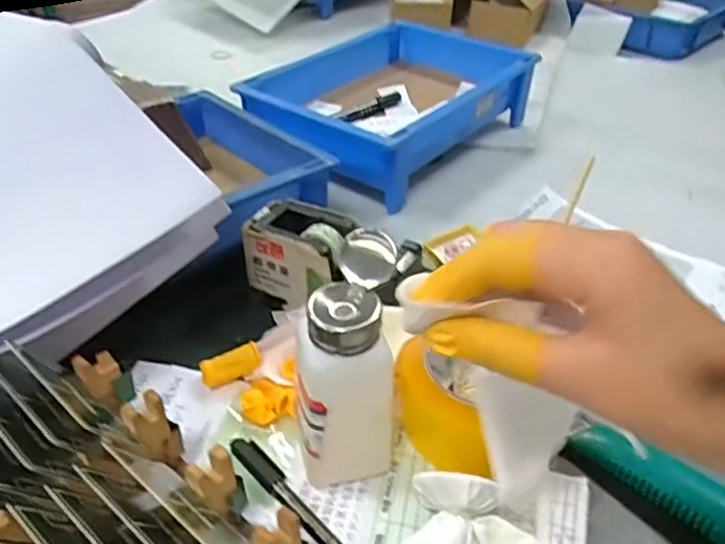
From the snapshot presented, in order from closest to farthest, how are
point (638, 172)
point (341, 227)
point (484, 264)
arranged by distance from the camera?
point (484, 264), point (341, 227), point (638, 172)

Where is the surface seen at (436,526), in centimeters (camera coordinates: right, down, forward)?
(4.0, 13.7, 35.1)

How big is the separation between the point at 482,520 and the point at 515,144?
50.0 centimetres

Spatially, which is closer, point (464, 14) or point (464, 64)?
point (464, 64)

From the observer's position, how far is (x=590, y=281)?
22.6cm

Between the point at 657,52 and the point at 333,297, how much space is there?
86.6cm

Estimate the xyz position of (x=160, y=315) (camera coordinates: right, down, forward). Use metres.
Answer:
(-0.158, 0.034, 0.512)

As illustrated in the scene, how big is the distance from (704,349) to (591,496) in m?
0.21

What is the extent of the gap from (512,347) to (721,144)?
2.051ft

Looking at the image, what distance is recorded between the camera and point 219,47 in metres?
0.98

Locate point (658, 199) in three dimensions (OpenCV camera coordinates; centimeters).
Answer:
(31.5, -7.7, 69.6)

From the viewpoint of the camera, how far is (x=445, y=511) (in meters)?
0.37

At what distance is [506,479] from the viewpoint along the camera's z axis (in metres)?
0.33

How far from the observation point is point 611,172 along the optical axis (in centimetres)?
72.5

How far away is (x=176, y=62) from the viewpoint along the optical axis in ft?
3.15

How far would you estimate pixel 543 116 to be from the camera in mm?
817

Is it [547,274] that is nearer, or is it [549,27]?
[547,274]

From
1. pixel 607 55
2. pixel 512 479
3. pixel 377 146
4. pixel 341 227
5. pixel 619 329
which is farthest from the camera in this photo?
pixel 607 55

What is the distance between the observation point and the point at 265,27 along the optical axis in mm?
1019

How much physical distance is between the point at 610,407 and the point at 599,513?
19.7cm

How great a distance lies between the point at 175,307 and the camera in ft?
1.70

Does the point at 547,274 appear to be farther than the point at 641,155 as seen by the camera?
No

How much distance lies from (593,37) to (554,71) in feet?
0.39
